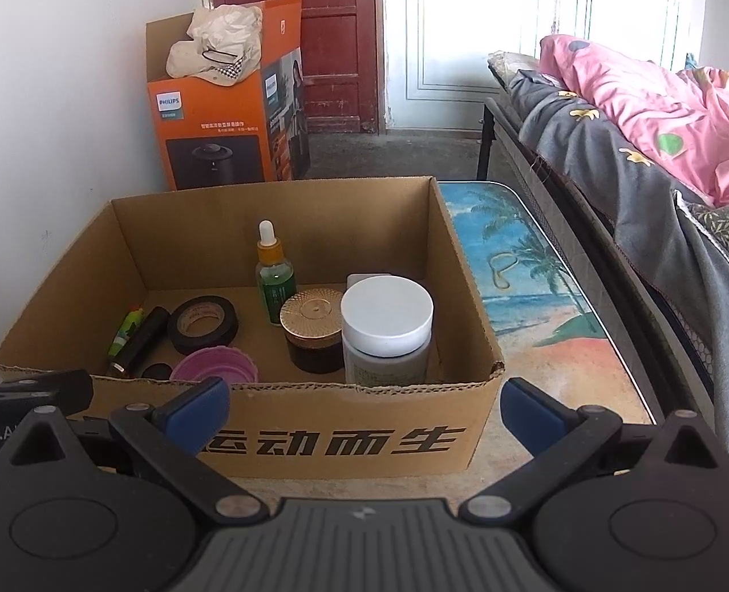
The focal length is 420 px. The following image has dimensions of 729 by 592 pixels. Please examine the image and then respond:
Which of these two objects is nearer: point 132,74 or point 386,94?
point 132,74

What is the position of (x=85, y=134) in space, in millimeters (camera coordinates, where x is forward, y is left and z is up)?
(1011, 831, 475)

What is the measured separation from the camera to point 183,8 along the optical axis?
144.1 centimetres

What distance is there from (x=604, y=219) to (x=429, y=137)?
1626mm

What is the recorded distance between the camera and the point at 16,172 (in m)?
0.760

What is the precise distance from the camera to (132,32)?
1.130m

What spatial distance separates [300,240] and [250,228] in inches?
1.89

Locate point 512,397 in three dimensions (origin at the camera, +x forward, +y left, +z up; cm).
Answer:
(12.1, -4.4, -3.1)

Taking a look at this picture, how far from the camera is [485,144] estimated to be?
1.384 metres

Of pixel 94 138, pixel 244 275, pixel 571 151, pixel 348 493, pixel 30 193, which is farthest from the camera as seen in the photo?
pixel 94 138

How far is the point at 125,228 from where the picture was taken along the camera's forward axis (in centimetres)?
37.2

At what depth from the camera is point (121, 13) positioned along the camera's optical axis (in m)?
1.038

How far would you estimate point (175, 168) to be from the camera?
1381mm

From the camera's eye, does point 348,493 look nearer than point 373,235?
Yes

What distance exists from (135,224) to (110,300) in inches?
3.07

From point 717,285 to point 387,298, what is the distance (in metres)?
0.312

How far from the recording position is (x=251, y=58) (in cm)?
108.2

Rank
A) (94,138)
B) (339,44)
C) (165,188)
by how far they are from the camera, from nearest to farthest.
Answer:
(94,138) < (165,188) < (339,44)

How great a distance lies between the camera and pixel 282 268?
34.7 cm

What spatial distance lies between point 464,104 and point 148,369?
2.004 m

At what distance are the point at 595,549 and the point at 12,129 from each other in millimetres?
1192

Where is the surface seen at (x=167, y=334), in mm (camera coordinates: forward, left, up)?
(371, 184, -37)
